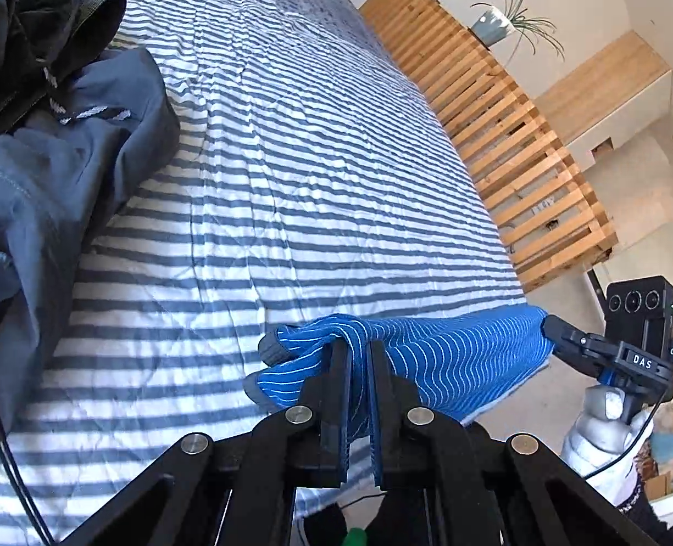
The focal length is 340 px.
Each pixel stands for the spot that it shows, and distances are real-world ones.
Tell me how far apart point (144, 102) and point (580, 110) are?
3194mm

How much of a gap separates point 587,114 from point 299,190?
3.010 m

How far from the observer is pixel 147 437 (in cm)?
18.3

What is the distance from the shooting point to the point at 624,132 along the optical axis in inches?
87.96

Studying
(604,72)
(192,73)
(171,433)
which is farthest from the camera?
(604,72)

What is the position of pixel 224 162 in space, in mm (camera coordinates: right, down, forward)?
(-119, -114, 329)

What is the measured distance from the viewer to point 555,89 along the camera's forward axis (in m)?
2.256

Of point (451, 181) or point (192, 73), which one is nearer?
point (192, 73)

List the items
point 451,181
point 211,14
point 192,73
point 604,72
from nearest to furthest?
point 192,73 → point 211,14 → point 451,181 → point 604,72

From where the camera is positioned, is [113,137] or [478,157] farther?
[478,157]

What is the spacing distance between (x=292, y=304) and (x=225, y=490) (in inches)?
9.46

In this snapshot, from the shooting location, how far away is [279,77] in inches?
18.37

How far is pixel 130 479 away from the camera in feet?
0.520

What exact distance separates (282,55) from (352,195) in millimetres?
318

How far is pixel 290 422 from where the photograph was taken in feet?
0.264

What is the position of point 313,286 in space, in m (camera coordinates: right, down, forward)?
(-0.022, 0.014, 0.333)

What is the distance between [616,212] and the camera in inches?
116.89

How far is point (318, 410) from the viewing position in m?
0.088

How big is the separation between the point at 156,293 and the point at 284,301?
115mm

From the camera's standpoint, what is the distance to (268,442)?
0.073 metres

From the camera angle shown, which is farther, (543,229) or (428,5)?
(428,5)

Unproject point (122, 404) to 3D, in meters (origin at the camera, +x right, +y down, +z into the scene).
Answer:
(-0.146, 0.089, 0.183)

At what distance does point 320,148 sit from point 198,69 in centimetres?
20.7
